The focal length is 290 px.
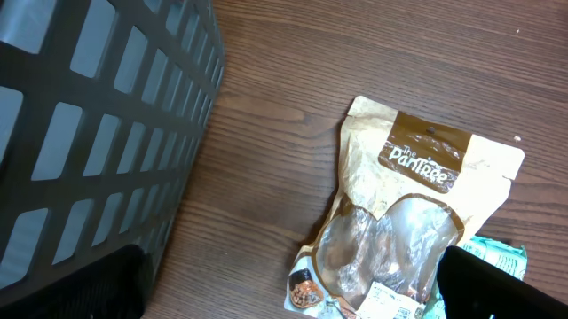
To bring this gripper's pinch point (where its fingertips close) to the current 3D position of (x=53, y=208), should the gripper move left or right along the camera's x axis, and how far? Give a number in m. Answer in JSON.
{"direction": "left", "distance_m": 0.093}

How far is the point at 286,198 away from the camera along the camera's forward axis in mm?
301

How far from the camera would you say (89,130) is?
0.122 meters

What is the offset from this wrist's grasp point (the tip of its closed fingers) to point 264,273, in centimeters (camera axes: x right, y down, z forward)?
(-2.0, 8.5, 20.5)

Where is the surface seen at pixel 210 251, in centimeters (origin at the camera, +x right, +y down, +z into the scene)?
(-7.8, 9.6, 30.4)

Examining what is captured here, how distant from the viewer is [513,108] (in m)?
0.294

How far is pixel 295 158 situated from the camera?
30.2 cm

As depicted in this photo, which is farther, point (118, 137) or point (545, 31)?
point (545, 31)

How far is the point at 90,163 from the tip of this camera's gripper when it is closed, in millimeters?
99

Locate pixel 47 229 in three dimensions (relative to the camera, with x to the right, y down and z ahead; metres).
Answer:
(-0.097, 0.029, 0.116)

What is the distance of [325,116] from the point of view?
0.302 m

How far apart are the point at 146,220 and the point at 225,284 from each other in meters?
0.126

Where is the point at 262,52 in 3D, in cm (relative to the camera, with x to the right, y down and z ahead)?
(-2.4, -11.5, 30.7)

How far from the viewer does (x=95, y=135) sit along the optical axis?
0.127m

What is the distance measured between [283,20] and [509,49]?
238mm

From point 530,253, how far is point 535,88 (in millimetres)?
170

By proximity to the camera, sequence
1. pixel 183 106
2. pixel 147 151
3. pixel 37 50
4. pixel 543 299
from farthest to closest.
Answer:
pixel 183 106, pixel 147 151, pixel 37 50, pixel 543 299

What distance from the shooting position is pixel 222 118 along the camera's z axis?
306mm

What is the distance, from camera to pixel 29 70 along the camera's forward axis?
8.8 centimetres

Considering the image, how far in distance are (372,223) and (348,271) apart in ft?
0.162

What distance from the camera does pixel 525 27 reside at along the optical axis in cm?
29.6

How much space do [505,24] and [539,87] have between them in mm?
74

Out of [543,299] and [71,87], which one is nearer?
[543,299]

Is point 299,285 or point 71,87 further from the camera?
point 299,285

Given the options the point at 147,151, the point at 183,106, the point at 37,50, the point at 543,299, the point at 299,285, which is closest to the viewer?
the point at 543,299

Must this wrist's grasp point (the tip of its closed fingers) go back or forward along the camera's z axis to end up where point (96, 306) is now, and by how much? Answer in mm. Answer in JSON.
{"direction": "back", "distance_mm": 24}

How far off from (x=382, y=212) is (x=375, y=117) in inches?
3.66
